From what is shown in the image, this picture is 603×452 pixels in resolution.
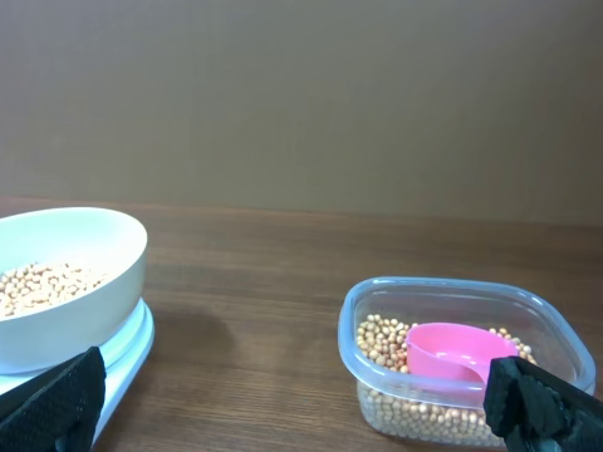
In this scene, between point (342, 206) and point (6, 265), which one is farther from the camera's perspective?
point (342, 206)

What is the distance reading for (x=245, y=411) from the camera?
1.002 ft

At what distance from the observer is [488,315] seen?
1.085 feet

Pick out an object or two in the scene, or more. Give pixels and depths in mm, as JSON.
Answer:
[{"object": "tub", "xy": [426, 418], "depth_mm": 258}, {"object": "bowl", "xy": [24, 289], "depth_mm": 343}, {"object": "scale", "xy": [126, 352], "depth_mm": 321}]

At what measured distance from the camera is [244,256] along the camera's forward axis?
51.2cm

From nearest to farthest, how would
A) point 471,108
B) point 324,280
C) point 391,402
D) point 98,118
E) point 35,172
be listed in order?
point 391,402 → point 324,280 → point 471,108 → point 98,118 → point 35,172

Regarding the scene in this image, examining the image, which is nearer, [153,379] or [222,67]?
[153,379]

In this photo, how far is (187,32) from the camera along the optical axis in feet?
1.783

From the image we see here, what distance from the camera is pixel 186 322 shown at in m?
0.398

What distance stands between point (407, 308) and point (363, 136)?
12.31 inches

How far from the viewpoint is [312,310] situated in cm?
41.6

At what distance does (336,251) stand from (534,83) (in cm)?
34.1

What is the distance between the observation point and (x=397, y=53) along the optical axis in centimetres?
52.9

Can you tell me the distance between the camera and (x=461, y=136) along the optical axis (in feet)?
1.859

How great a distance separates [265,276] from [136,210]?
286mm

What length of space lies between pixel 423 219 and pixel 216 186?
323mm

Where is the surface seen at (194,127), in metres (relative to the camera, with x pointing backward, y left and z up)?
(-0.599, 0.158, 0.145)

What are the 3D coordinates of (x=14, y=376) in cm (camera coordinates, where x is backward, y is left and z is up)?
(-27.6, 19.6, -10.3)
